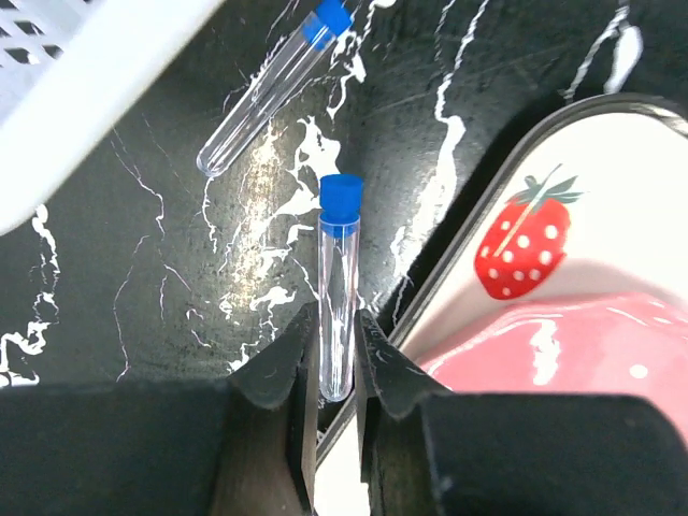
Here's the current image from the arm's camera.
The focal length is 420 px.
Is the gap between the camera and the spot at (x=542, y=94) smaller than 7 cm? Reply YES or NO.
NO

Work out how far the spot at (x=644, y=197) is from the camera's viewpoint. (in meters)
Estimated at 0.178 m.

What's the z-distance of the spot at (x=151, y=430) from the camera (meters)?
Around 0.031 m.

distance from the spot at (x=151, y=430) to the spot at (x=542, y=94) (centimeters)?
Somewhere around 18.7 cm.

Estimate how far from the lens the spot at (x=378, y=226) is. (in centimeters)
The depth is 19.1 cm.

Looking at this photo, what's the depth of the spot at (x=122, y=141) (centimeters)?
Maybe 17.9 cm.

